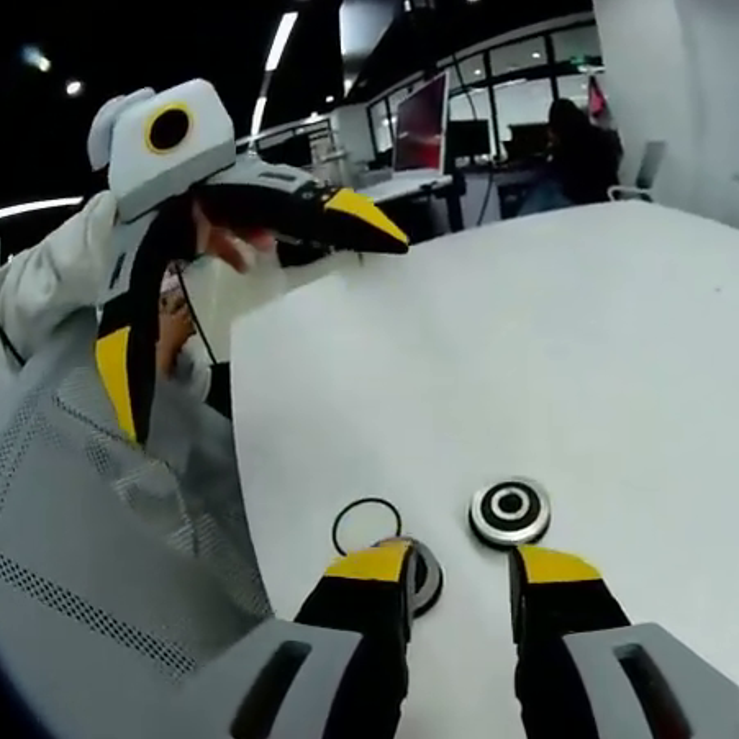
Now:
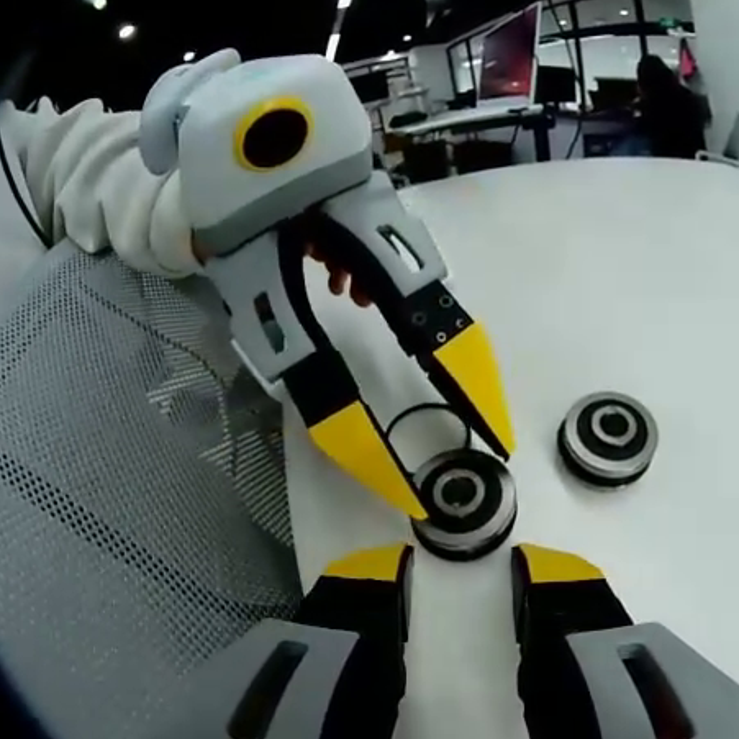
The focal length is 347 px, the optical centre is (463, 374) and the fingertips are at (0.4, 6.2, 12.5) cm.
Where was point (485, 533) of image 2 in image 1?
[420, 599]
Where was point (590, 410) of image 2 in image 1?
[491, 493]
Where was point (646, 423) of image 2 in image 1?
[539, 498]
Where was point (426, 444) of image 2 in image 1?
[366, 533]
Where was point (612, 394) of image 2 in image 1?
[509, 476]
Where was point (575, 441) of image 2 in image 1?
[480, 520]
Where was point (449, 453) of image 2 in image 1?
[384, 539]
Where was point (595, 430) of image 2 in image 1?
[494, 510]
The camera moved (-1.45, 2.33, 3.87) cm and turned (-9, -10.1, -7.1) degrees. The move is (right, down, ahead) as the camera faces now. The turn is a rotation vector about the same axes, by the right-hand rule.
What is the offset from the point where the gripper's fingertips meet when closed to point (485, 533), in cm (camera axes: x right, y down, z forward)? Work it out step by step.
In image 1: (420, 599)
Lens distortion: too large to triangulate
Depth by eye: about 11.4 cm
Right of the camera: about 0.8 cm
Down from the camera: about 5.7 cm
From the fingertips = (right, down, depth) - fingertips = (0.8, 5.7, 11.4) - (0.4, 6.2, 12.5) = (0.4, -0.5, -1.1) cm
Would closing now pinch that exact spot? yes
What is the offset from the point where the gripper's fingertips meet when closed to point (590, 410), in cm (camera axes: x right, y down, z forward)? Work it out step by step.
In image 1: (491, 493)
Lens distortion: too large to triangulate
Depth by eye: about 14.3 cm
Right of the camera: about 5.5 cm
Down from the camera: about 1.6 cm
From the fingertips = (right, down, depth) - fingertips = (5.5, 1.6, 14.3) - (0.4, 6.2, 12.5) = (5.1, -4.6, 1.8) cm
Would closing now pinch that exact spot? no
